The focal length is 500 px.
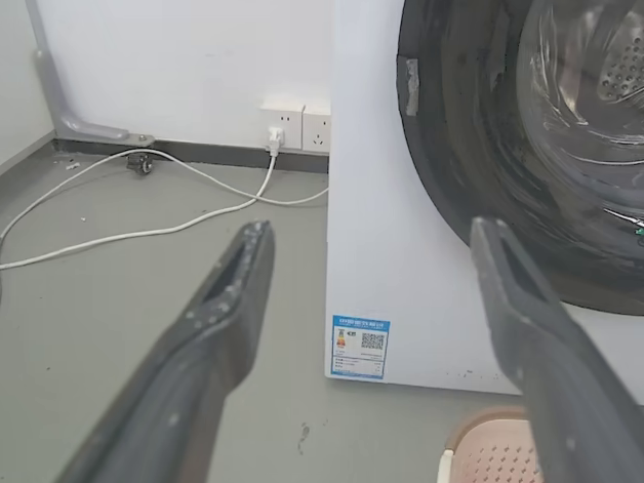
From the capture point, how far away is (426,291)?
57.2 cm

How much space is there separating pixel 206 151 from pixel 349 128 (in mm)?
865

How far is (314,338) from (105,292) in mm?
375

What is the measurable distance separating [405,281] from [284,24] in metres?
0.70

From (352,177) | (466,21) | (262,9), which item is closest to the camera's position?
(466,21)

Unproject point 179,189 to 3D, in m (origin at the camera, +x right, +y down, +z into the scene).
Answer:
(-0.320, -0.121, 1.182)

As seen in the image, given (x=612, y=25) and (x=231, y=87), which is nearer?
(x=612, y=25)

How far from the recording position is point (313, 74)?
109.1cm

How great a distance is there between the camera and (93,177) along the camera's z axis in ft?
4.00

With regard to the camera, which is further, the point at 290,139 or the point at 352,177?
the point at 290,139

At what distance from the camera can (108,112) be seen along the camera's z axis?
1230 mm

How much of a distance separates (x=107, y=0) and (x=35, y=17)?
6.56 inches

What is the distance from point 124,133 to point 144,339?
2.028 ft

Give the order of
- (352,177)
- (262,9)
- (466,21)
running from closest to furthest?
(466,21) → (352,177) → (262,9)

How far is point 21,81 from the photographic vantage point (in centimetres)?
110.3

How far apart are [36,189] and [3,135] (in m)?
0.14

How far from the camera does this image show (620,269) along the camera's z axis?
0.47m

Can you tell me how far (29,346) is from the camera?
81.8 centimetres

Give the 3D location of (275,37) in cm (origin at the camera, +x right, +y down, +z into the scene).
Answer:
(-9.9, -43.2, 105.1)

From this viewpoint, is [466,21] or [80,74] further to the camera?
[80,74]

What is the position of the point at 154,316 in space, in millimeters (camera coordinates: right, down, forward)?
(-267, 119, 859)

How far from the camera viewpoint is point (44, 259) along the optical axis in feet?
3.24

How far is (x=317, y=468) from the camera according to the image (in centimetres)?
63.8
